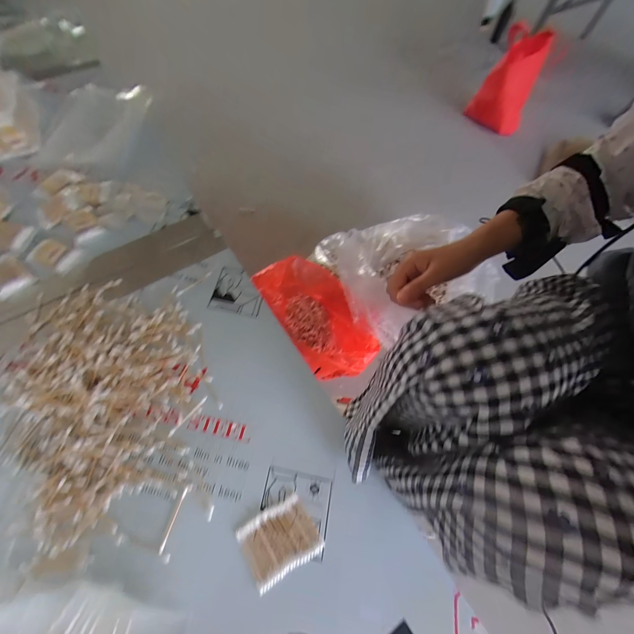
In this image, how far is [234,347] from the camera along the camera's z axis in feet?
1.523

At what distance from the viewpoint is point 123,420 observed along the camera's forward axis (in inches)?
15.51

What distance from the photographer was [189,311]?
48.9cm

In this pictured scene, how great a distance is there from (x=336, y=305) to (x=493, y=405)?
2.316 ft

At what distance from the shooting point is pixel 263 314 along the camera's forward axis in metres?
0.493

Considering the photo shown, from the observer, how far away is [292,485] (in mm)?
384

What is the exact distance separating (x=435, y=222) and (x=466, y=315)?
77.1cm

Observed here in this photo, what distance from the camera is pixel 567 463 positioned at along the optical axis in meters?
0.163

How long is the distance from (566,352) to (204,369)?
442mm

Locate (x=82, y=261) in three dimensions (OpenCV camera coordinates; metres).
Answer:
(-0.444, -0.104, 0.524)

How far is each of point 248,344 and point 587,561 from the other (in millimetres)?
422

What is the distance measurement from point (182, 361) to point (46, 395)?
0.594 ft

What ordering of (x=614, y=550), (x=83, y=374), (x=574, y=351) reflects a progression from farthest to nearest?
(x=83, y=374)
(x=574, y=351)
(x=614, y=550)

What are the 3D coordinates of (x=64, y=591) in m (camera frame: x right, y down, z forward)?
(-0.291, 0.317, 0.319)

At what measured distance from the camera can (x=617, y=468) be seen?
16.4cm

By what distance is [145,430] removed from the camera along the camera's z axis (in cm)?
39.8

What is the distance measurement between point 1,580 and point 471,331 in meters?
0.577

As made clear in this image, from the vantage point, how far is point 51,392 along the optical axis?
1.315 feet

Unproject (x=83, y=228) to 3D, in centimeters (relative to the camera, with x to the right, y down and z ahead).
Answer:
(-45.1, -17.0, 53.5)

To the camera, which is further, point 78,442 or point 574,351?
point 78,442

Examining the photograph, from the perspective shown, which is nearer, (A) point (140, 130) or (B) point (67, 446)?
(B) point (67, 446)

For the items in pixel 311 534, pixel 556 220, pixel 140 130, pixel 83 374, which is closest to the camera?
pixel 556 220

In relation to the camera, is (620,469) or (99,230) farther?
(99,230)
